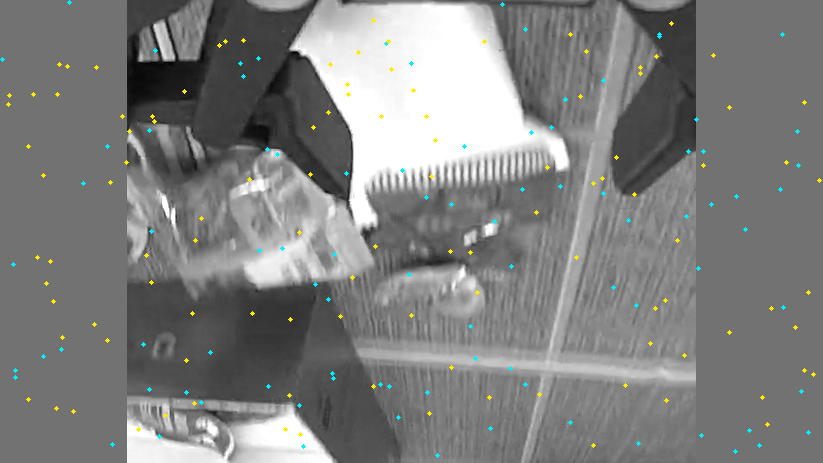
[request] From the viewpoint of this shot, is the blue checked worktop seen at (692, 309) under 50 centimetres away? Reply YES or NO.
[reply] YES.
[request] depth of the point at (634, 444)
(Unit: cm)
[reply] 40.8 centimetres.
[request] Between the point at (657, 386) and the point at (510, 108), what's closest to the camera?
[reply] The point at (510, 108).
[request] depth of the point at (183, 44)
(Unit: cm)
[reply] 21.2 centimetres.
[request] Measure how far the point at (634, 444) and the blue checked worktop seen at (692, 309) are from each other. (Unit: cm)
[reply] 16.1 centimetres.
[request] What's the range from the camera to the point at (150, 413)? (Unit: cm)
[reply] 38.1 centimetres.
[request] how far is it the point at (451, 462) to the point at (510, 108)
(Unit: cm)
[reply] 33.7 centimetres.
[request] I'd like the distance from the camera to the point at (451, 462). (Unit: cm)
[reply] 46.0 centimetres.
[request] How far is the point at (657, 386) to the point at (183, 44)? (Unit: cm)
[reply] 30.2 centimetres.
